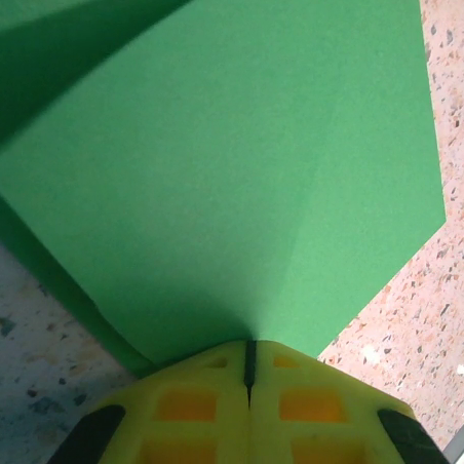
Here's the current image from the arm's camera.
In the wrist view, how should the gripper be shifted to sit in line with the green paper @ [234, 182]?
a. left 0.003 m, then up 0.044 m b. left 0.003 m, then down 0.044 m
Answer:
a
